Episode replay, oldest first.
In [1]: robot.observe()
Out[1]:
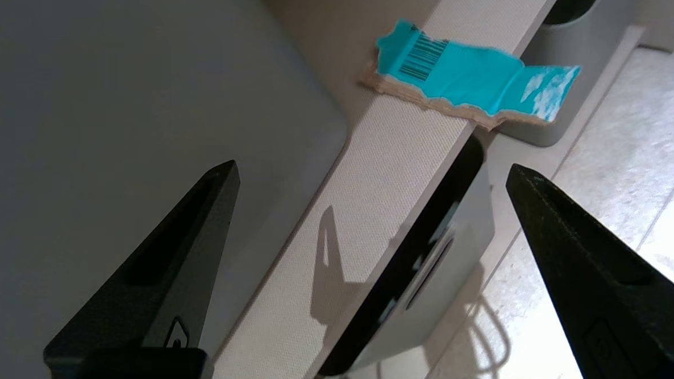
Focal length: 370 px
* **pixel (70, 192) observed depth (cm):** 15.1
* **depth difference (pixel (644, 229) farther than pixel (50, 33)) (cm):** 42.8
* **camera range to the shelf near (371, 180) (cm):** 25.9
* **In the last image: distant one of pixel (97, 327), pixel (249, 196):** pixel (249, 196)
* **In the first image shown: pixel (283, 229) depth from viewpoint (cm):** 26.3
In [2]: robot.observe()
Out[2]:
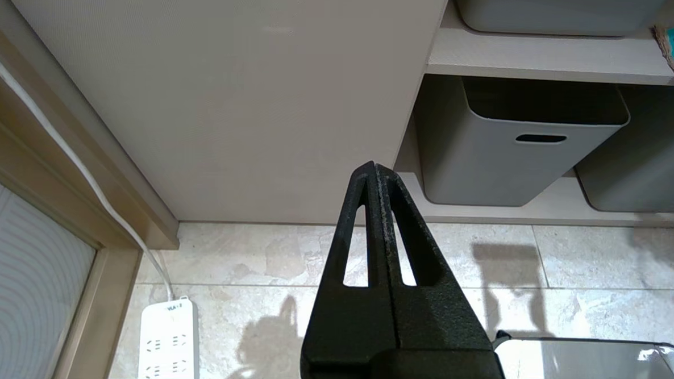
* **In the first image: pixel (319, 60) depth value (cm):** 31.5
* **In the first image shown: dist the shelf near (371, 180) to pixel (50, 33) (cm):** 18.6
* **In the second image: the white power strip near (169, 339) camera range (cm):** 68.4
